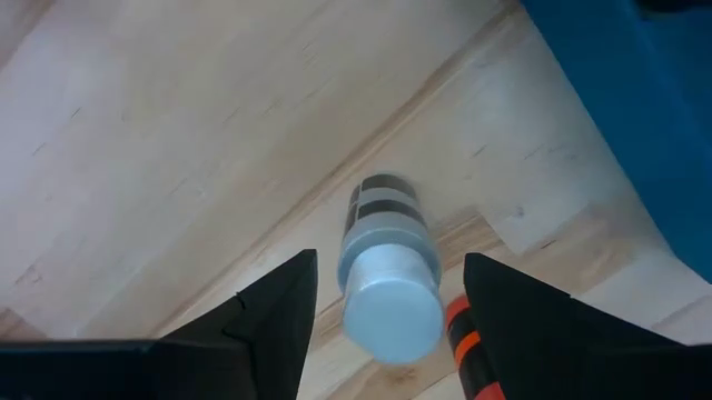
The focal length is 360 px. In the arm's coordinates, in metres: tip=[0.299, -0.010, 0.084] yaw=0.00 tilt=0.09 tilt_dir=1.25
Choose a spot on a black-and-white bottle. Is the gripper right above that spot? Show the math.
Black-and-white bottle: pixel (387, 267)
Spot straight below the gripper: (392, 266)
Error right in the picture ~ -0.003 m
Error up in the picture ~ 0.006 m
Picture right, in the arm's axes = (cos(yaw), sin(yaw)) = (cos(0.00), sin(0.00)) = (1.000, 0.000)
Picture up, in the arm's axes = (-sin(yaw), cos(yaw)) = (0.000, 1.000)
Move = error right * picture right + error up * picture up = -0.003 * (1.000, 0.000) + 0.006 * (0.000, 1.000) = (-0.003, 0.006) m
Target = tip + move = (0.299, -0.010) + (-0.003, 0.006) = (0.296, -0.004) m
Distance to move = sqrt((-0.003)**2 + 0.006**2) = 0.007 m
Lined up (within 0.02 m)? 0.007 < 0.02, so yes
